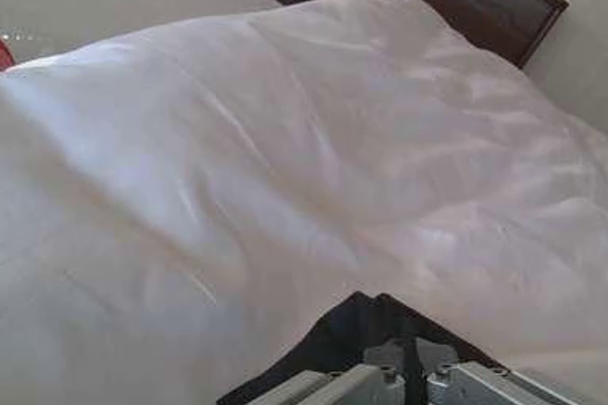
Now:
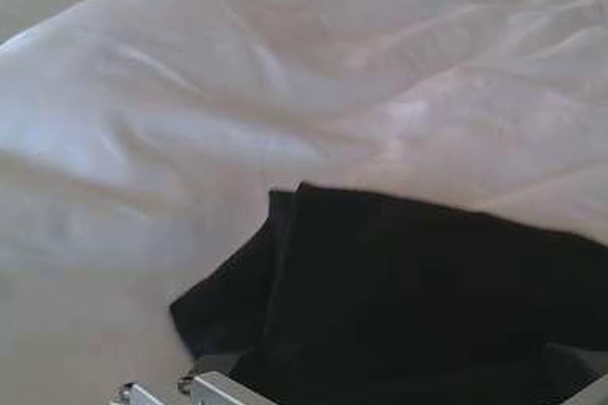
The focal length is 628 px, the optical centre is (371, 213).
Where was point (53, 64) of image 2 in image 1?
[145, 93]
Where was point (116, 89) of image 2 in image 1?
[199, 140]
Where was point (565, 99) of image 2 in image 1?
[566, 269]
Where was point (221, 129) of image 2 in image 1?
[281, 210]
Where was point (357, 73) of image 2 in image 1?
[393, 183]
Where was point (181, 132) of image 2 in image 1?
[248, 204]
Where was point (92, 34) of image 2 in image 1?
[183, 71]
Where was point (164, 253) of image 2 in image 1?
[221, 338]
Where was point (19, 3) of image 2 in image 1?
out of view
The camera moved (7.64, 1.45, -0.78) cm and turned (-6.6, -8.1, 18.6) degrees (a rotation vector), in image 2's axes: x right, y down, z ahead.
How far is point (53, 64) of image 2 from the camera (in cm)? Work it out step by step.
Match in image 1: (145, 93)
Lens distortion: small
Without the rotation = (145, 93) rotated by (6.6, 8.1, -18.6) degrees = (199, 88)
Shift in x = 199 - 53 = 146 px
Pixels from centre = 199 - 371 = -172 px
Depth = (focal length × move right - pixels from centre × move ahead) / shift = (628 × 7.64 - (-172) × (-0.78)) / 146 = (4797.92 - 134.16) / 146 = 4663.76 / 146 = 31.9 cm
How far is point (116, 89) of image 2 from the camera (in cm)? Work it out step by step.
Match in image 1: (199, 140)
Lens distortion: small
Without the rotation = (199, 140) rotated by (6.6, 8.1, -18.6) degrees = (263, 114)
Shift in x = 263 - 116 = 147 px
Pixels from centre = 263 - 371 = -108 px
Depth = (focal length × move right - pixels from centre × move ahead) / shift = (628 × 7.64 - (-108) × (-0.78)) / 147 = (4797.92 - 84.24) / 147 = 4713.68 / 147 = 32.1 cm
